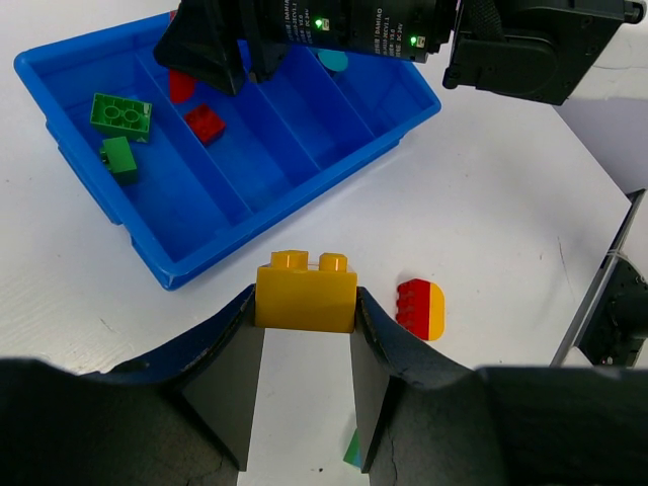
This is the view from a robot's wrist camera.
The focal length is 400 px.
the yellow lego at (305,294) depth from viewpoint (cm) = 12
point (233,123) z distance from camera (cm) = 42
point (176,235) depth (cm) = 36
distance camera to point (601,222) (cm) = 64
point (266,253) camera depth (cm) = 40
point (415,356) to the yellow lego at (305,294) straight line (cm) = 5
